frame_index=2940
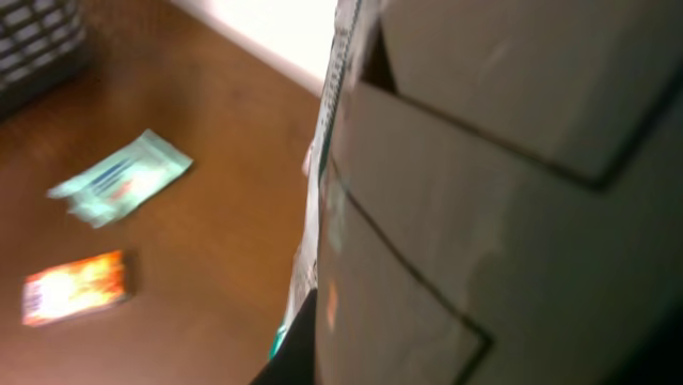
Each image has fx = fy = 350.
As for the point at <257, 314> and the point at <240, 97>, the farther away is the point at <240, 97>.
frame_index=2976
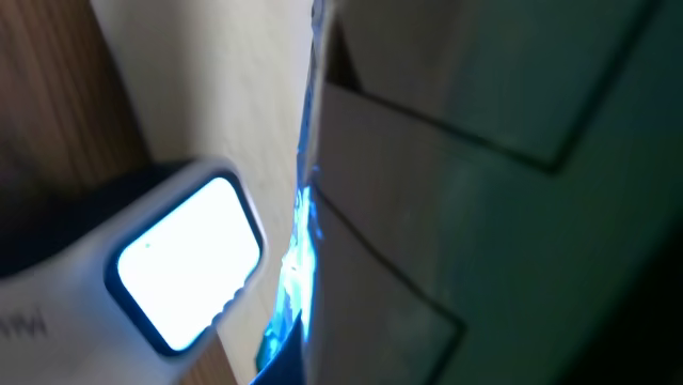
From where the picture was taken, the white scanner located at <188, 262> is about 175mm away.
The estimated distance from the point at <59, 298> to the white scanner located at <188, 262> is 55mm.
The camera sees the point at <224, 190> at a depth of 194mm.
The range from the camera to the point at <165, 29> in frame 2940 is 601mm.
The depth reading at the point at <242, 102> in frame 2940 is 557mm.
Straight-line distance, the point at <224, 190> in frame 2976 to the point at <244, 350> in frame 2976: 199mm.
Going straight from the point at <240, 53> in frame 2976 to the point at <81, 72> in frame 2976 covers 97mm.
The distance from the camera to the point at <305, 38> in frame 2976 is 216mm.
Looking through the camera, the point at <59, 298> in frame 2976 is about 128mm away.
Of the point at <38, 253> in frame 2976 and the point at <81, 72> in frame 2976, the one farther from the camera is the point at <81, 72> in frame 2976.
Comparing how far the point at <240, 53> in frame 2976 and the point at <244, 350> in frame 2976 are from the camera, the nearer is the point at <240, 53> in frame 2976.
